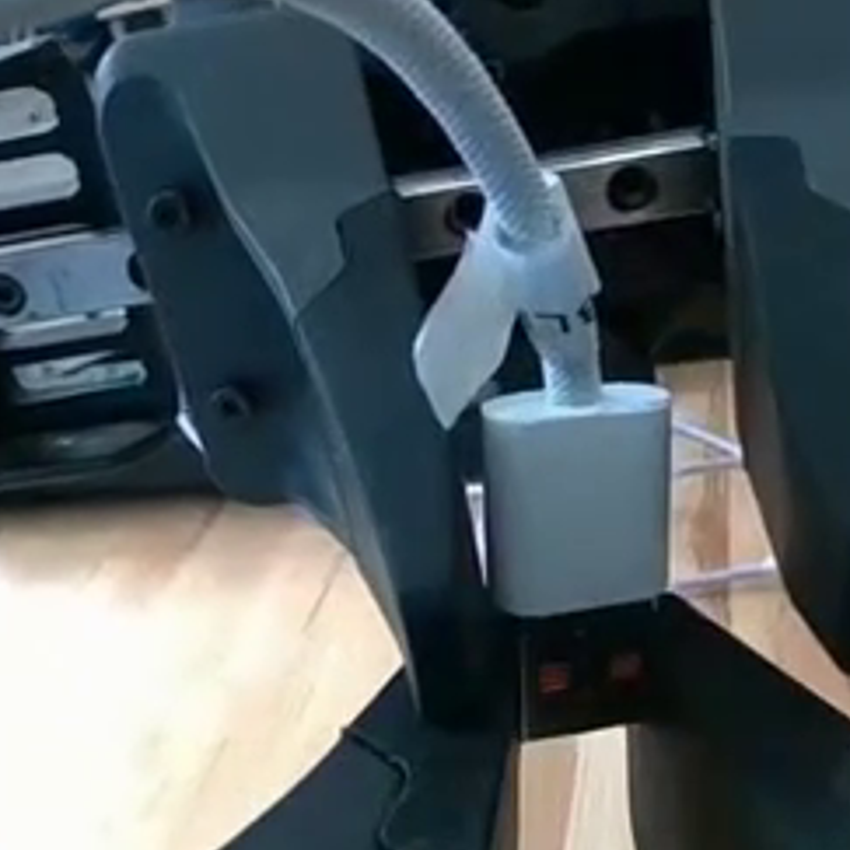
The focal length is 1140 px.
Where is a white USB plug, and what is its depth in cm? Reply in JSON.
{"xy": [582, 501], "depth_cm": 8.7}
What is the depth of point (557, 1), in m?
0.134
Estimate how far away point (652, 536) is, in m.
0.089
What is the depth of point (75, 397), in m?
0.163
